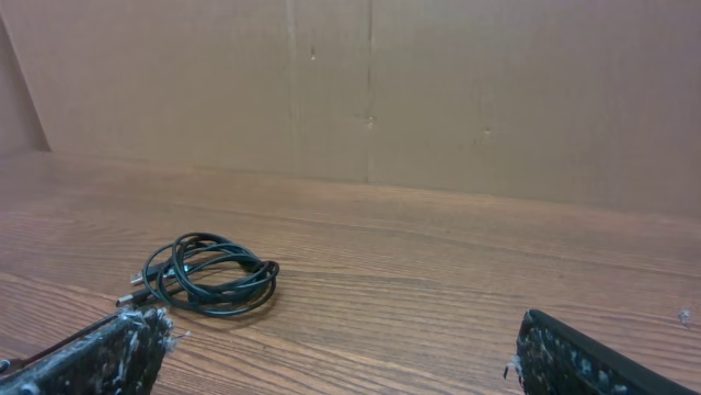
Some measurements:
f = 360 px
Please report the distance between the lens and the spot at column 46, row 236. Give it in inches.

19.9 in

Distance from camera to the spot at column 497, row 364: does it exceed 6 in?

yes

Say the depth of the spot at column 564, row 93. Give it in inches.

20.0 in

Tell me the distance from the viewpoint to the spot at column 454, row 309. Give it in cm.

35.6 cm

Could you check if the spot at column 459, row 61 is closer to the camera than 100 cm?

yes

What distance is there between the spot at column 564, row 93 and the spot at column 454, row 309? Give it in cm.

36.6 cm

